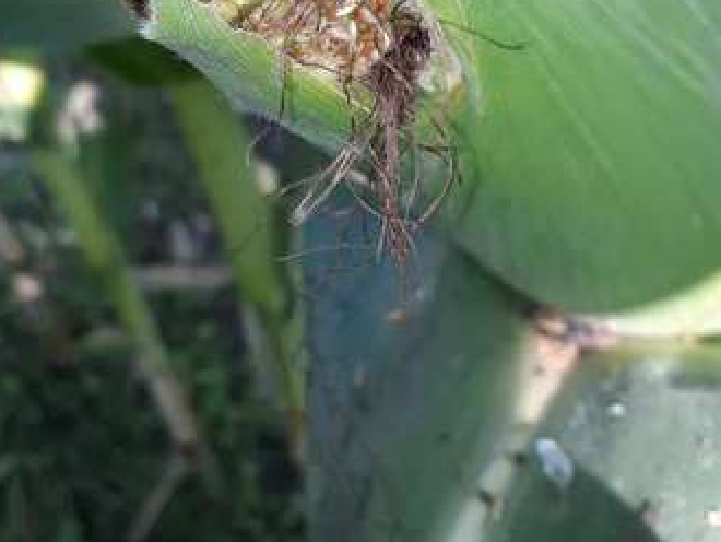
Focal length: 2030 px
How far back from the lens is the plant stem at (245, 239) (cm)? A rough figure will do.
Approximately 82 cm.
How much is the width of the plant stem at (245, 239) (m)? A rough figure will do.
Maybe 0.02 m.
